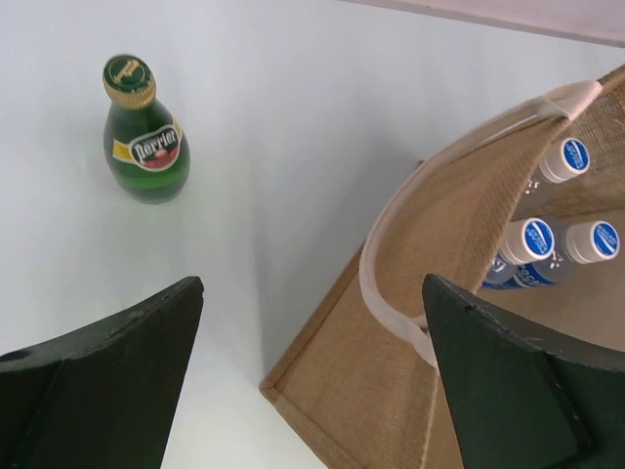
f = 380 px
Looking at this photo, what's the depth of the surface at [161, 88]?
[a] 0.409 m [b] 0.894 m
[a] 0.409 m
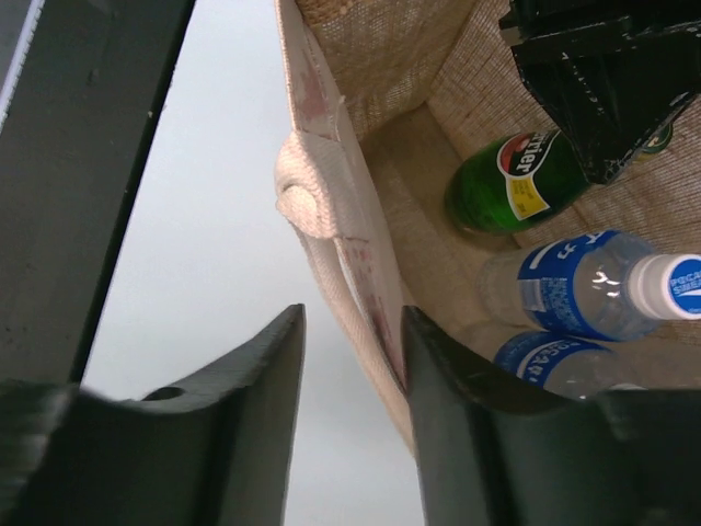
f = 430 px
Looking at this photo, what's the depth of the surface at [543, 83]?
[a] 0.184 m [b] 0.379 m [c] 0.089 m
[a] 0.184 m
